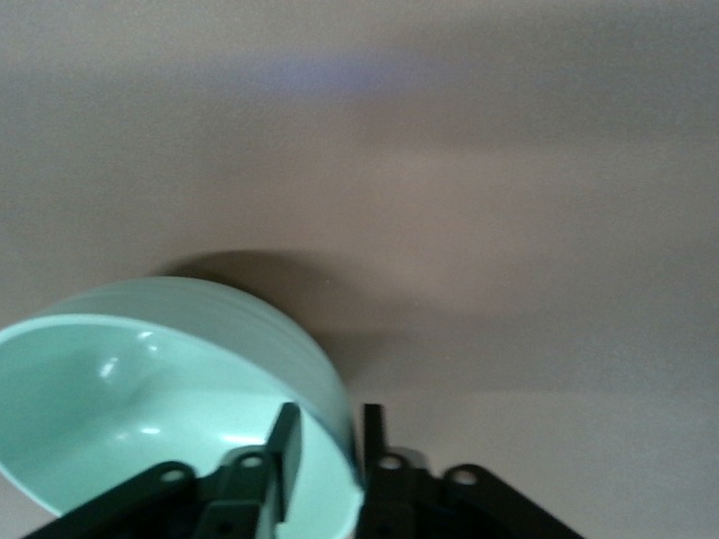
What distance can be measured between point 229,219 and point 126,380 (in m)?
0.092

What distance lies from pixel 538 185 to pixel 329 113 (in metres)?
0.071

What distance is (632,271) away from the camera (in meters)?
0.152

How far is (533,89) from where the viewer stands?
0.125m

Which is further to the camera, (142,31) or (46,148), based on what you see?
(46,148)

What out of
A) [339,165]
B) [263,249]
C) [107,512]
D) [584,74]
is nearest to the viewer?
[107,512]

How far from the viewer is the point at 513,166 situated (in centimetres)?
13.7

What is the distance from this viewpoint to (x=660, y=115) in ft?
0.409

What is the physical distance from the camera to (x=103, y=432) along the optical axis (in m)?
0.186

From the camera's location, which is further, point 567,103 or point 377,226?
point 377,226

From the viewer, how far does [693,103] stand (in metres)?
0.122

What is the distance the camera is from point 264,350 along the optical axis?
0.405 feet

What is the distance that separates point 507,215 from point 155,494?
5.08 inches

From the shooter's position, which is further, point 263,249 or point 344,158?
point 263,249

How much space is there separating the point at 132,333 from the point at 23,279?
0.179 ft

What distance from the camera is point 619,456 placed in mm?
204

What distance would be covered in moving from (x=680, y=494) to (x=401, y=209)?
0.207m

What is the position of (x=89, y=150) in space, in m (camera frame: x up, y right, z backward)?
(0.041, -0.093, -0.150)

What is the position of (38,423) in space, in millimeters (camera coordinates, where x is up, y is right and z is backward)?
(-59, -122, -165)

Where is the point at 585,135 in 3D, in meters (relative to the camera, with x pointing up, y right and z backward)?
(0.040, 0.068, -0.130)

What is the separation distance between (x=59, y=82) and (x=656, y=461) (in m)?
0.288

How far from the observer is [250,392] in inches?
7.86

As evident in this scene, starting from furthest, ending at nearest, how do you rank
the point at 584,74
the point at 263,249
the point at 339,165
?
1. the point at 263,249
2. the point at 339,165
3. the point at 584,74
